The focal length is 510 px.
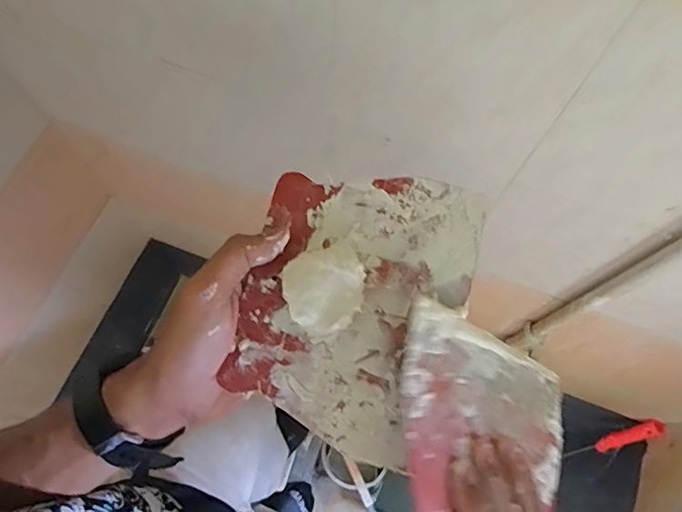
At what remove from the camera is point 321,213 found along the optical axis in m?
0.317

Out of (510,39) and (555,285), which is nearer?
(510,39)

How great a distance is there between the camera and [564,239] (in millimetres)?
588

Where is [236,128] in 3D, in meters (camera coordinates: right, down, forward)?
(-0.171, -0.207, 0.824)

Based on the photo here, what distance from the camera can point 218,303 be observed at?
0.903 ft

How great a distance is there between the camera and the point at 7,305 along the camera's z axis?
87.5cm

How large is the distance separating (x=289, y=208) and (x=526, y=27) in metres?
0.212

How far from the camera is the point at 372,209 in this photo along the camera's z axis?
319mm

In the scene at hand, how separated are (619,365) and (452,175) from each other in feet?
1.980

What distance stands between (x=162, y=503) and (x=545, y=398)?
1.015 ft

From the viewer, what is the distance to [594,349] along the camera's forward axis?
0.872 m

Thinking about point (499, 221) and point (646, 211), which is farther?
point (499, 221)

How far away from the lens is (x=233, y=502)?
0.662 metres

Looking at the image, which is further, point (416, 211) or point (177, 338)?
point (416, 211)

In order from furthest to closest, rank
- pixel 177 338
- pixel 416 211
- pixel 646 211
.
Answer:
pixel 646 211 > pixel 416 211 > pixel 177 338

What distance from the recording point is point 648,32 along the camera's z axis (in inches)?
12.88

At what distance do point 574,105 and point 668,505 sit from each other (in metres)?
0.992

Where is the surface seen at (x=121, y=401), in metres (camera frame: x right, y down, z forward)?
(-0.126, 0.083, 0.291)

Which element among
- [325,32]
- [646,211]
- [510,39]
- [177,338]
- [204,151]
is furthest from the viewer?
[204,151]

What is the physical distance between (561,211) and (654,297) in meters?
0.186

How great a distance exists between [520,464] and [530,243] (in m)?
0.365

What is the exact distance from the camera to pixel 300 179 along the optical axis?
319 millimetres

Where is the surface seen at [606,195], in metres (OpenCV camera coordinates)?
(0.255, -0.058, 0.484)
